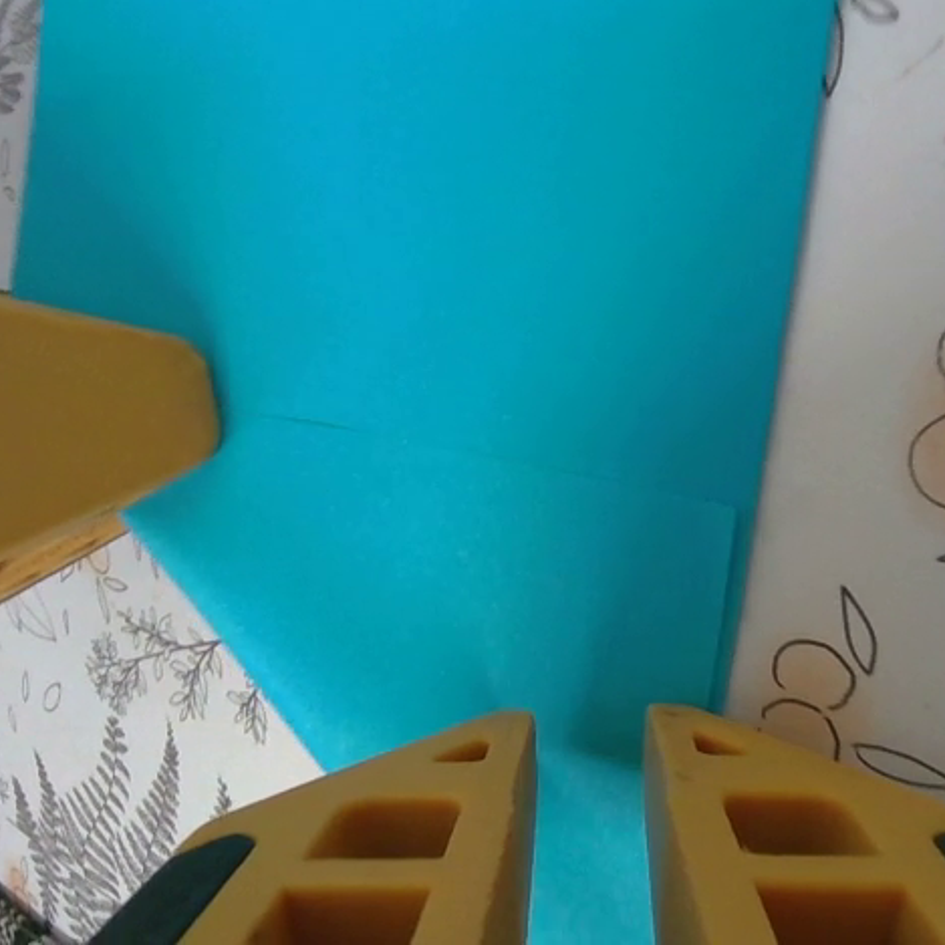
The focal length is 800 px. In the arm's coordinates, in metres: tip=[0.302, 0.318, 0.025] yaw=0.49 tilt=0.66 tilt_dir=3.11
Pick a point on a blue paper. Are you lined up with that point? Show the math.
Blue paper: pixel (466, 228)
Going straight down, the gripper lands at: (619, 727)
Gap right in the picture ~ -0.021 m
Gap up in the picture ~ 0.061 m
Picture right, in the arm's axes = (cos(yaw), sin(yaw)) = (cos(0.49), sin(0.49)) = (0.882, 0.471)
Picture up, in the arm's axes = (-sin(yaw), cos(yaw)) = (-0.471, 0.882)
Move = gap right * picture right + gap up * picture up = -0.021 * (0.882, 0.471) + 0.061 * (-0.471, 0.882) = (-0.047, 0.044) m
New position = tip + move = (0.302, 0.318) + (-0.047, 0.044) = (0.255, 0.362) m
Distance to move = sqrt((-0.047)**2 + 0.044**2) = 0.064 m
Lined up (within 0.02 m)? 0.064 >= 0.02, so no
